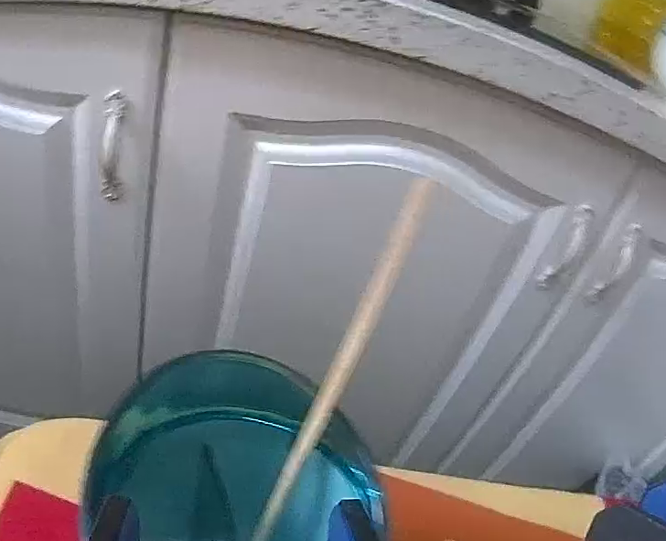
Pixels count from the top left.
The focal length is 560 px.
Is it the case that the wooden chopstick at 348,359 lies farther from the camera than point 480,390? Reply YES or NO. NO.
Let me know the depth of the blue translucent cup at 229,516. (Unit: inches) Approx. 9.1 inches.
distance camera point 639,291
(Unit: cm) Approx. 59.7 centimeters.
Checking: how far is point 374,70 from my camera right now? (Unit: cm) Approx. 44.1 centimeters.
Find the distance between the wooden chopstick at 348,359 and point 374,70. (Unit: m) Approx. 0.299 meters.
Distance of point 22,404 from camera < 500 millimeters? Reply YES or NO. NO.
